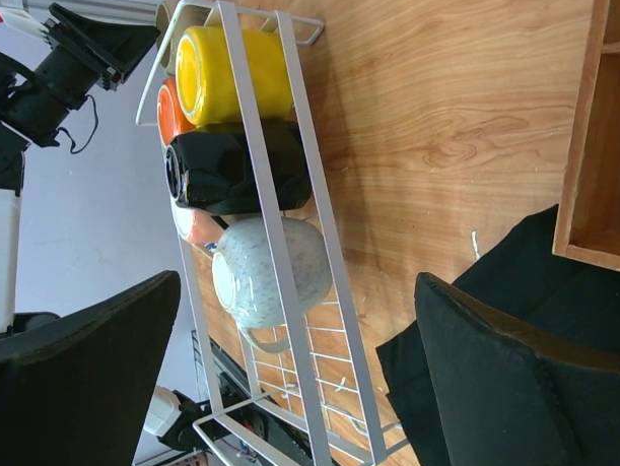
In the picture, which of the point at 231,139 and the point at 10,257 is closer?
the point at 231,139

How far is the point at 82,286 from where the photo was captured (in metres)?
0.832

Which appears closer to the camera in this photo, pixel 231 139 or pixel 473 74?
pixel 473 74

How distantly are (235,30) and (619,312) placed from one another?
12.50 inches

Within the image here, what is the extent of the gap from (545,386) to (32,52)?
0.952 m

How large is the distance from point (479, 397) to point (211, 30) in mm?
332

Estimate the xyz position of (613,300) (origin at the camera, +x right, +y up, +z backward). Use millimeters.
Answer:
(141, -31, -181)

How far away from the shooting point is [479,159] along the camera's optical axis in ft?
0.865

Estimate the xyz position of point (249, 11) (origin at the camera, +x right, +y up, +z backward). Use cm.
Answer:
(-5.2, 18.8, -33.2)

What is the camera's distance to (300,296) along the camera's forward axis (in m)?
0.322

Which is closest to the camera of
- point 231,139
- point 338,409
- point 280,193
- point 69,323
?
point 69,323

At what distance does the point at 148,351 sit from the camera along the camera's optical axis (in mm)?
123

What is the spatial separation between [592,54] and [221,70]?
0.253 m

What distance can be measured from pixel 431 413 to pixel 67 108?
542 millimetres

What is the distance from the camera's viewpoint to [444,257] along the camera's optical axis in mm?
299

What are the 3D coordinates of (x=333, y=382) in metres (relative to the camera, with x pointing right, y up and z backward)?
(0.027, -0.171, -0.453)

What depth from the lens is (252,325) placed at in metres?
0.327

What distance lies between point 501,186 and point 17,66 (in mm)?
539

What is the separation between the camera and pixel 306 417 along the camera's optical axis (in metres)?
0.292

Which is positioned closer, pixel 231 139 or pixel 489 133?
pixel 489 133

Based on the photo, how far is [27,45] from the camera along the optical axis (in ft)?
2.410

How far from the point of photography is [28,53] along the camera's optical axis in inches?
29.00

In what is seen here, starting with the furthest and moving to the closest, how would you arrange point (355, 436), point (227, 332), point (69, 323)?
point (227, 332), point (355, 436), point (69, 323)
